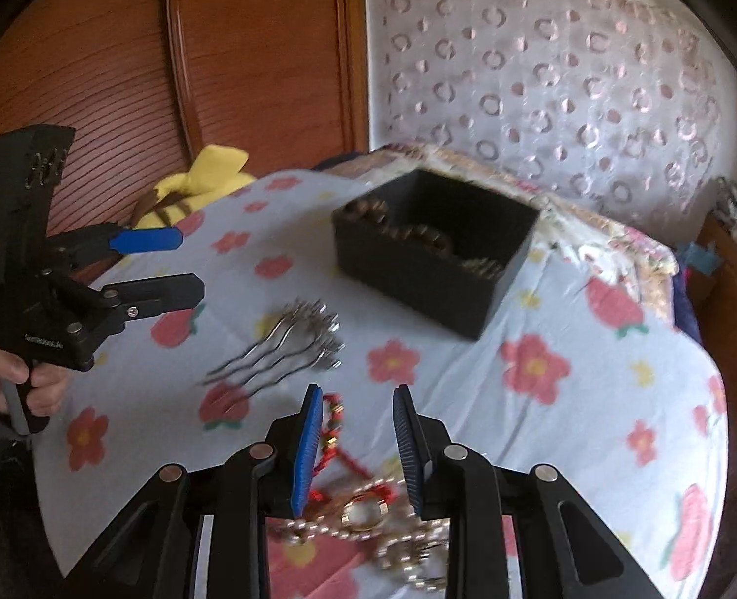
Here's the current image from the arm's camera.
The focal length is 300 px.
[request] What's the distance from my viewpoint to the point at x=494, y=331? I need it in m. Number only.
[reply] 0.203
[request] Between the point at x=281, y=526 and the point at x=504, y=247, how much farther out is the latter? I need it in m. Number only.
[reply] 0.141
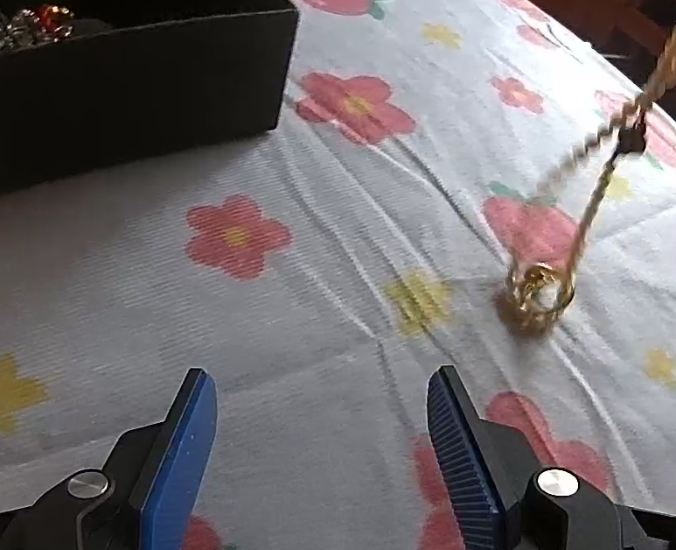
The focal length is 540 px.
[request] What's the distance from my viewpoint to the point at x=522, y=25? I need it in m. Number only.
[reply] 0.360
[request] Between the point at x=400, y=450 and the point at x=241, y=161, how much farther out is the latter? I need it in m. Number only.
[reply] 0.055
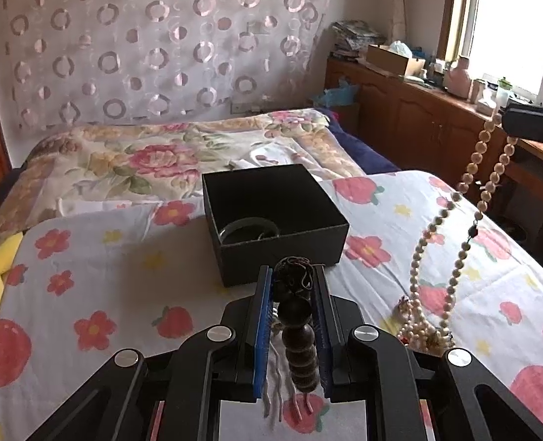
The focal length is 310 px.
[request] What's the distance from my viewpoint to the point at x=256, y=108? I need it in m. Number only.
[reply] 2.131
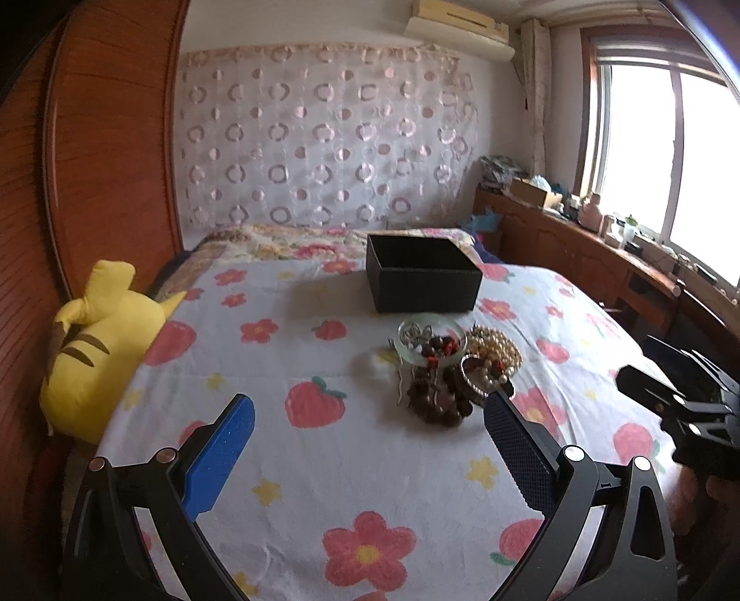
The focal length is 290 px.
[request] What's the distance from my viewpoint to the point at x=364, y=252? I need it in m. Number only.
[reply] 1.219
